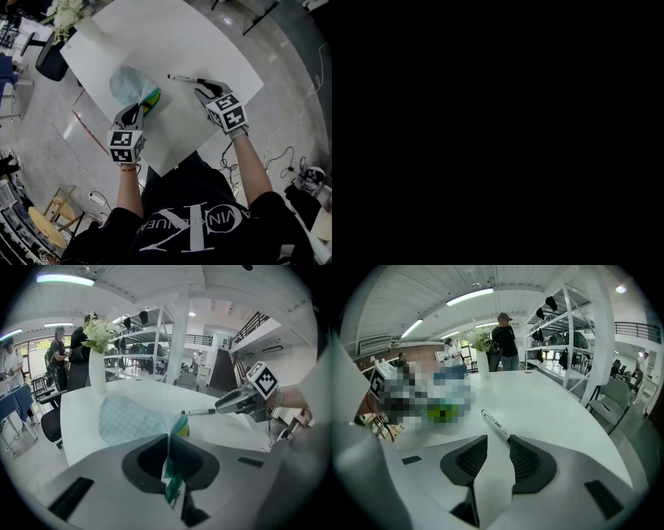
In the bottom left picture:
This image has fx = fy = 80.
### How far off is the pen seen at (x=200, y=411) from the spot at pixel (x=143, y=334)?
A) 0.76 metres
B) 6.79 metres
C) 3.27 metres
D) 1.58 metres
D

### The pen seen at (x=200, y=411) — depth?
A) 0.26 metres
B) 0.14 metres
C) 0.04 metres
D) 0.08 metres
A

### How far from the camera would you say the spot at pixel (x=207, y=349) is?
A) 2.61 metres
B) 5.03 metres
B

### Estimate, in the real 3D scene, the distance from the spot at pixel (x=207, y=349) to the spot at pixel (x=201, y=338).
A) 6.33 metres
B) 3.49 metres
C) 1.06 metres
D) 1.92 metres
C

